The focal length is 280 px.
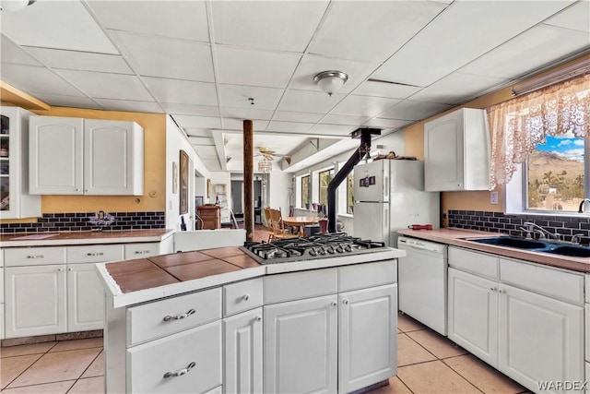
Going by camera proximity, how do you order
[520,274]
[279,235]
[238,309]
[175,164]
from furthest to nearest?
1. [279,235]
2. [175,164]
3. [520,274]
4. [238,309]

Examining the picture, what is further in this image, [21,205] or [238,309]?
[21,205]

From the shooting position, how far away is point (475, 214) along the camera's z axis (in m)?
2.92

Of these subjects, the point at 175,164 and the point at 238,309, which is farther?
the point at 175,164

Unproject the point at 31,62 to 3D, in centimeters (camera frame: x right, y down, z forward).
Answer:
(-192, -98, 207)

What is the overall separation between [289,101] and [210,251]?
1.75 m

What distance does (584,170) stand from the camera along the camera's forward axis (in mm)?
2098

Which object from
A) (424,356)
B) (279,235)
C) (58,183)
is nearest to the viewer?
(424,356)

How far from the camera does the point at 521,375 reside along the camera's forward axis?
1.82 m

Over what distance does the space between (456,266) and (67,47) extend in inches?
129

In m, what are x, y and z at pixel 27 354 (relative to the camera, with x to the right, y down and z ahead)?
(-2.18, 1.28, 2.31)

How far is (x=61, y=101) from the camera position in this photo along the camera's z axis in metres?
2.89

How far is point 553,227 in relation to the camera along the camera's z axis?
2.20 m

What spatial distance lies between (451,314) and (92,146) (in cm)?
366

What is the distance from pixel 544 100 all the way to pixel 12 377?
14.5 ft

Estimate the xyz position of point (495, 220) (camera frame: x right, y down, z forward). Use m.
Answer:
(1.90, 0.23, 2.69)

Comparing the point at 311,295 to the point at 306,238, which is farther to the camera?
the point at 306,238

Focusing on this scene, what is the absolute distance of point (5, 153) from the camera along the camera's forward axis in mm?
2604

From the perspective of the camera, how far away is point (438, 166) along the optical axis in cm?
299

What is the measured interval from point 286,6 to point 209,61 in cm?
81

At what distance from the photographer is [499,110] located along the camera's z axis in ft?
8.43

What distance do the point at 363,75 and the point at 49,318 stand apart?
133 inches

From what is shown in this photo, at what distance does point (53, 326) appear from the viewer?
96.7 inches
